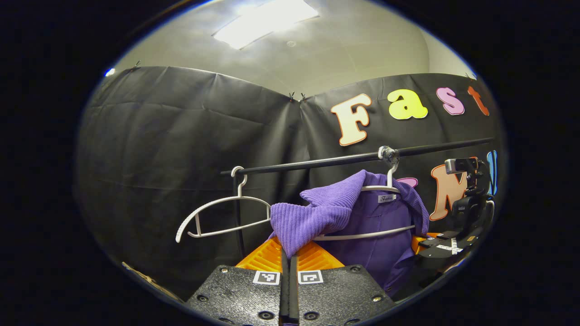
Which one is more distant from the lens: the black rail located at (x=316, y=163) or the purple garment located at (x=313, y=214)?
The black rail
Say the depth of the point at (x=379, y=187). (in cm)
About 18.8 centimeters
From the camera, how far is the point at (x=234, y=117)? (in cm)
About 62.3 centimeters
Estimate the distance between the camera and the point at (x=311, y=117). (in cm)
About 94.3 centimeters
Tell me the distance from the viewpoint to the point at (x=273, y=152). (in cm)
About 73.9 centimeters
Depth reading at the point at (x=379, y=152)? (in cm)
About 22.5 centimeters
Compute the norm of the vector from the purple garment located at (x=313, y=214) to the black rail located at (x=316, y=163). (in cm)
About 16.9 centimeters
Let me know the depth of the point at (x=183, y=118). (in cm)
About 44.7 centimeters
